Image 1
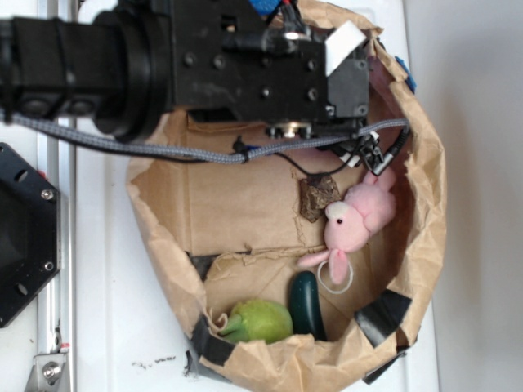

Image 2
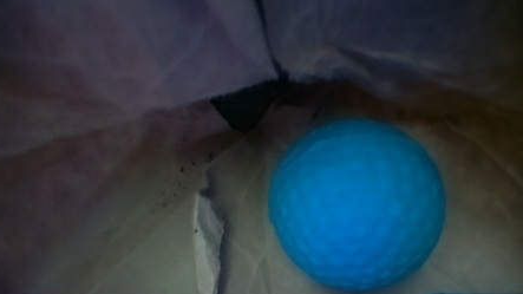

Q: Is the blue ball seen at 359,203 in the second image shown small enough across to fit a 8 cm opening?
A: yes
